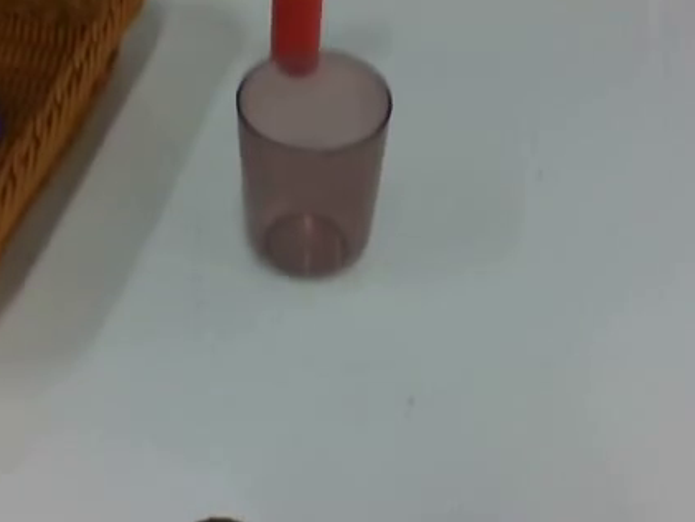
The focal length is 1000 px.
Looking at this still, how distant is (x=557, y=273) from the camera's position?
1.685 ft

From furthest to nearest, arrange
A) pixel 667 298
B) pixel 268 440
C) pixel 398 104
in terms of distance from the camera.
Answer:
pixel 398 104, pixel 667 298, pixel 268 440

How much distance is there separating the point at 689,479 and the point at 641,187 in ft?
0.591

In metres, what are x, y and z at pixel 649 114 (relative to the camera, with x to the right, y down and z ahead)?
(0.173, -0.083, 0.601)

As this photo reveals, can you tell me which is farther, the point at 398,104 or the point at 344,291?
the point at 398,104

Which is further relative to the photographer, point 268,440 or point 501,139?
point 501,139

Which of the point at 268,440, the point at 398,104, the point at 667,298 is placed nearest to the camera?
the point at 268,440

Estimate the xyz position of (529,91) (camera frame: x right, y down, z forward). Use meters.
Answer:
(0.106, -0.099, 0.609)

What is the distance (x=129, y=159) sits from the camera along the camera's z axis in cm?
54.9

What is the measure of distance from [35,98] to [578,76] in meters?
0.319

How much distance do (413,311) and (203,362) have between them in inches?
4.15

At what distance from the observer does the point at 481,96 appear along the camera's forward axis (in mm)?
603

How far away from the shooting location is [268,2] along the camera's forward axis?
655mm

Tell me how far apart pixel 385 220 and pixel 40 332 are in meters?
0.185

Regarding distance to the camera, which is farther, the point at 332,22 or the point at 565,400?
the point at 332,22

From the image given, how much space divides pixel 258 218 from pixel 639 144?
9.28 inches

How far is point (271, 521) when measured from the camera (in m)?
0.411

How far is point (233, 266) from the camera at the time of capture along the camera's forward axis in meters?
0.503

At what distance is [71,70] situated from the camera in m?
0.501

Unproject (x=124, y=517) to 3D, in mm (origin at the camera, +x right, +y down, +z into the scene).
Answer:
(-92, 106, 407)

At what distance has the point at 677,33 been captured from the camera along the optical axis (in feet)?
2.150

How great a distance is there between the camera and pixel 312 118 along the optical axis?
0.474 metres

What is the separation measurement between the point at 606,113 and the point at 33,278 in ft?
1.102
